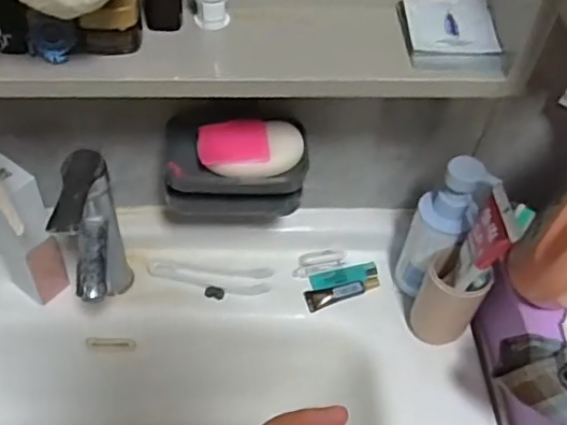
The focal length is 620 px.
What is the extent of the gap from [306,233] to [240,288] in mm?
108

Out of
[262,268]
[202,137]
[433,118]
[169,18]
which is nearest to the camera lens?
[169,18]

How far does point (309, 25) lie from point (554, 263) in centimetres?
27.9

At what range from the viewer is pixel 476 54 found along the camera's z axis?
0.487m

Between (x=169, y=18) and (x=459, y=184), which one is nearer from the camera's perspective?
(x=169, y=18)

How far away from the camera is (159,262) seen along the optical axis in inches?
27.73

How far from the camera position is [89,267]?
55.2 centimetres

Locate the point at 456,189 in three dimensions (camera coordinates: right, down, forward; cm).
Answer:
(15.7, -1.8, 59.0)

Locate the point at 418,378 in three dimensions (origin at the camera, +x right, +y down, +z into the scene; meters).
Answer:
(0.141, 0.177, 0.651)

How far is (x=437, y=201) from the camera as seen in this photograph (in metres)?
0.625

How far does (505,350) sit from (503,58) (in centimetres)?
25.3

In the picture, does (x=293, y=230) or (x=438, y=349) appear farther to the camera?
(x=293, y=230)

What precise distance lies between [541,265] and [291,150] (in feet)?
0.762

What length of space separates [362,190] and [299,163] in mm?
182

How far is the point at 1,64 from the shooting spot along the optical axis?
1.477ft

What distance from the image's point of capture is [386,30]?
1.799ft

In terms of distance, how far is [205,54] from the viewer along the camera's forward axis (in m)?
0.523

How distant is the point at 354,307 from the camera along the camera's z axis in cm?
69.3

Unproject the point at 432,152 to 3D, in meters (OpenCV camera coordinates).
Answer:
(0.153, -0.059, 0.675)

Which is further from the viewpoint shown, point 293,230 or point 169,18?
point 293,230

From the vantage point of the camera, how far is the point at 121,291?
685 millimetres

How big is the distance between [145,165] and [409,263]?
1.018ft

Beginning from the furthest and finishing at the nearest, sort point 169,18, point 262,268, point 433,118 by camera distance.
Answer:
point 262,268 → point 433,118 → point 169,18
